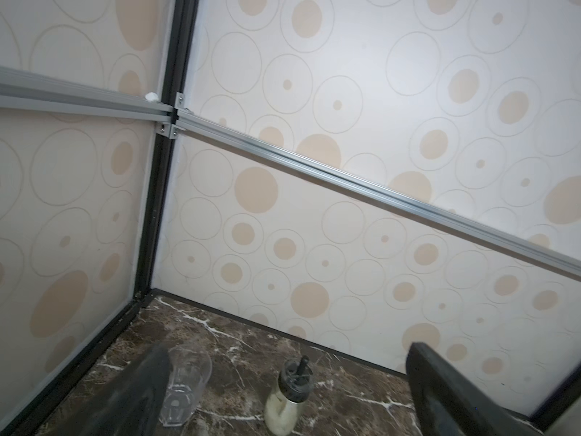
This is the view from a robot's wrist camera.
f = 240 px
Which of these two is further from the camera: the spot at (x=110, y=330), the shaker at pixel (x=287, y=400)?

Probably the spot at (x=110, y=330).

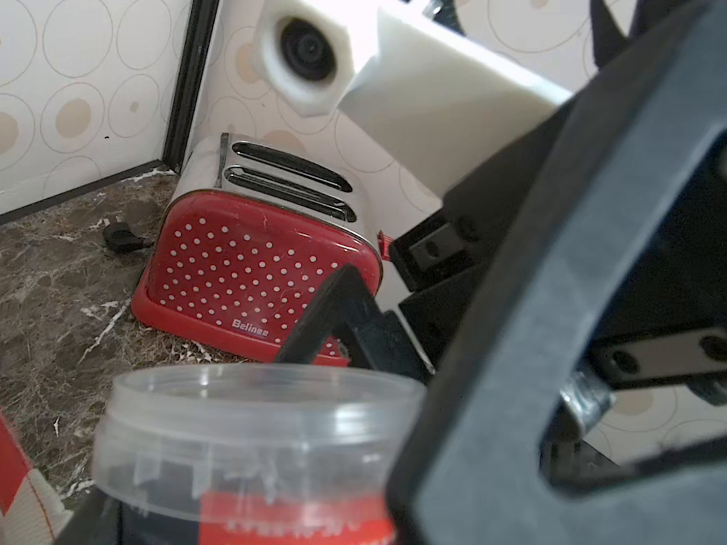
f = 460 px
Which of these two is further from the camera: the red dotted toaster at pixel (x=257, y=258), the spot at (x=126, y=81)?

Probably the spot at (x=126, y=81).

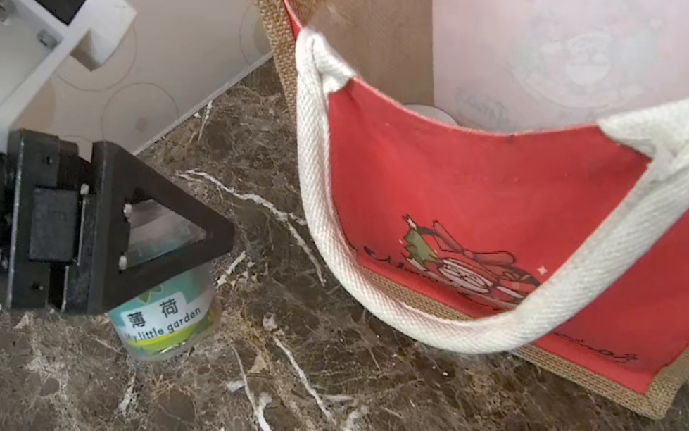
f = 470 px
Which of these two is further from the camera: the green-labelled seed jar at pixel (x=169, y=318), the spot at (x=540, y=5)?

Probably the spot at (x=540, y=5).

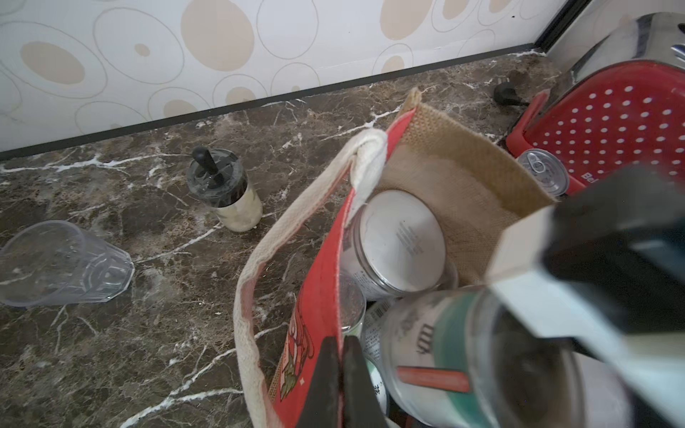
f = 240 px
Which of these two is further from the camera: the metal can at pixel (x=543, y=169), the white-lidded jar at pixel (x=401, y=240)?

Probably the metal can.

